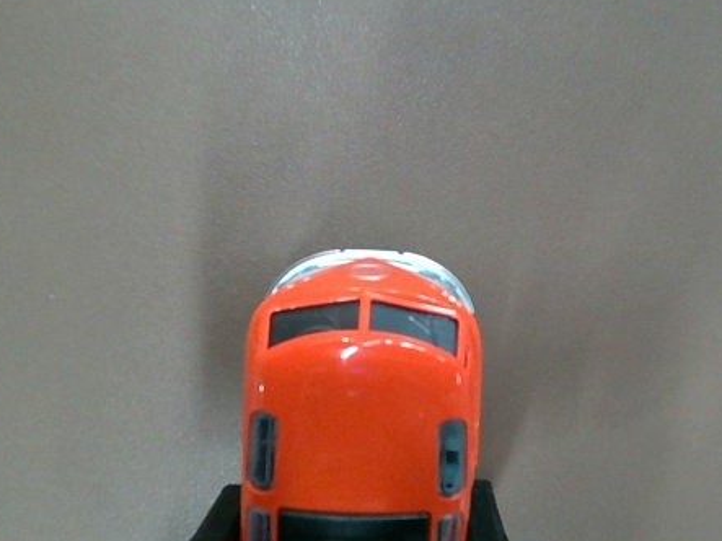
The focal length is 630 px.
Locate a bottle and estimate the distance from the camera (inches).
I can't answer that: there isn't a bottle in the photo.
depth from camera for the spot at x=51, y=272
6.5 inches.
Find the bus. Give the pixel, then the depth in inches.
x=357, y=440, 4.6 inches
